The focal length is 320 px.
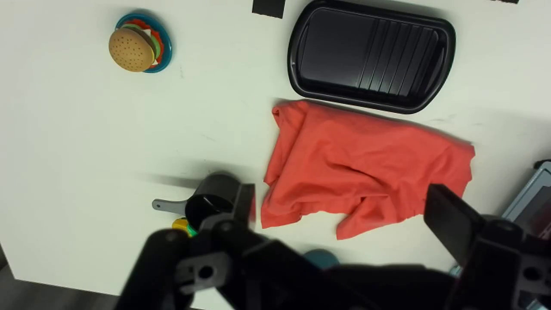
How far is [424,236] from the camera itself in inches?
28.32

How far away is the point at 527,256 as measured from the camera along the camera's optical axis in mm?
110

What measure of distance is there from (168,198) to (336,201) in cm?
37.9

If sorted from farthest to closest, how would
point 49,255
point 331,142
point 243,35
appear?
1. point 49,255
2. point 331,142
3. point 243,35

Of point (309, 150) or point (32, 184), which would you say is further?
point (32, 184)

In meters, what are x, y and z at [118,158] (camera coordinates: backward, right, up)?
(-0.676, -0.340, -0.006)

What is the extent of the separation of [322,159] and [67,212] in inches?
24.99

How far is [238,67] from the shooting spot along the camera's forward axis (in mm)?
553

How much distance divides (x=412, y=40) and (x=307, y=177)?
0.31m

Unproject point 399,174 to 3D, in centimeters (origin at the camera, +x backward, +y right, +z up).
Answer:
(-61.7, 23.9, -3.6)

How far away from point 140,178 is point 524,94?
2.475 ft

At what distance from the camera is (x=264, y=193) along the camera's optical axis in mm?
692

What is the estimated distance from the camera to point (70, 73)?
582mm

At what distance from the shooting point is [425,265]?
76.6cm

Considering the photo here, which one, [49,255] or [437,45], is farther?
[49,255]

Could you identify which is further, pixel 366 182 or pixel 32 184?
pixel 32 184

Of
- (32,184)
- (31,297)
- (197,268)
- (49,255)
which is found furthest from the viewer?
(31,297)

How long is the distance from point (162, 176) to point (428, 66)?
1.849ft

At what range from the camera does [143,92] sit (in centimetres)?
59.3

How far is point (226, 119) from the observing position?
609 millimetres

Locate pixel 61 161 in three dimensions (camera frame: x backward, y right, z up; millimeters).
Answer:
(-692, -472, -12)

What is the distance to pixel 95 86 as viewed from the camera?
59.2cm

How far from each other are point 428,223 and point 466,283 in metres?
0.08
